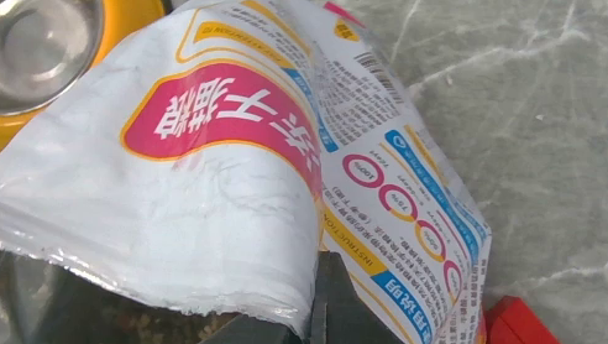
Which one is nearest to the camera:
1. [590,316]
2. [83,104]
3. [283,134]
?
[283,134]

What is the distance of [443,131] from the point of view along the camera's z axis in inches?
16.55

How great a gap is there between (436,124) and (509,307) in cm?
15.0

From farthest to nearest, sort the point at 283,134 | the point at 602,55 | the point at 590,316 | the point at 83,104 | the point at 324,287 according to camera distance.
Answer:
1. the point at 602,55
2. the point at 590,316
3. the point at 83,104
4. the point at 283,134
5. the point at 324,287

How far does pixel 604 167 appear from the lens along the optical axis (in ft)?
1.33

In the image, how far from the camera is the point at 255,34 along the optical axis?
18.8 cm

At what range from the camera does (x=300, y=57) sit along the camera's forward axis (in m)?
0.19

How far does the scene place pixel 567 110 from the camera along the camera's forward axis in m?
0.41

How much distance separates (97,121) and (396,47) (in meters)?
0.31

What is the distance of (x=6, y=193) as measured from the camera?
15.4 cm

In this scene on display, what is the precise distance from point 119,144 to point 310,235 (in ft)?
0.24

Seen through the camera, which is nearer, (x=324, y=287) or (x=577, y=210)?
(x=324, y=287)

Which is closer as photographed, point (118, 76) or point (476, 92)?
point (118, 76)

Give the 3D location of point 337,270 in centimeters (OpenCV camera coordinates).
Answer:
(0.8, 2.3, 12.3)

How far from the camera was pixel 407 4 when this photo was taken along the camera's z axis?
0.44 metres

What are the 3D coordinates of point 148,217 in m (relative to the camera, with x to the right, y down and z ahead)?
(-0.040, 0.012, 0.141)

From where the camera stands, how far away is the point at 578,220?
0.40 meters

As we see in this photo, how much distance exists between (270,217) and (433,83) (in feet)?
1.10

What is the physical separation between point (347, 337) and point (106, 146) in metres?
0.11

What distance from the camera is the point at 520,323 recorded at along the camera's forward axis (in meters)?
0.36

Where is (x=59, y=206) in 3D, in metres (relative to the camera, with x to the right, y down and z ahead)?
(-0.066, 0.009, 0.150)

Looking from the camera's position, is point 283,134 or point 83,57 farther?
point 83,57

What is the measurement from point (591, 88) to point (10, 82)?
463 millimetres
